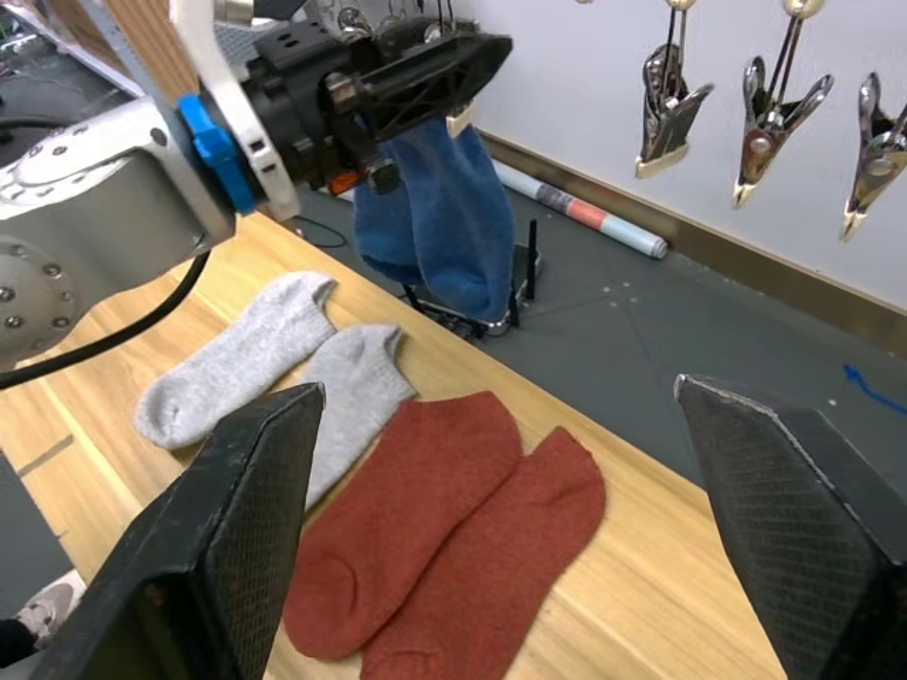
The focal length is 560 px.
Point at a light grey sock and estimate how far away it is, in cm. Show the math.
Location: (285, 325)
Edges: (148, 440), (333, 281)
Size in pixels = sqrt((333 - 148)^2 + (440 - 281)^2) = 244 px
Real size ≈ 18.3 cm
Distance from the camera = focal length * real size / size in pixels = 560 * 18.3 / 244 = 42.0 cm
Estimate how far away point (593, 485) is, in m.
0.335
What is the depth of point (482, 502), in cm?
34.1
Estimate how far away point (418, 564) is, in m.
0.323
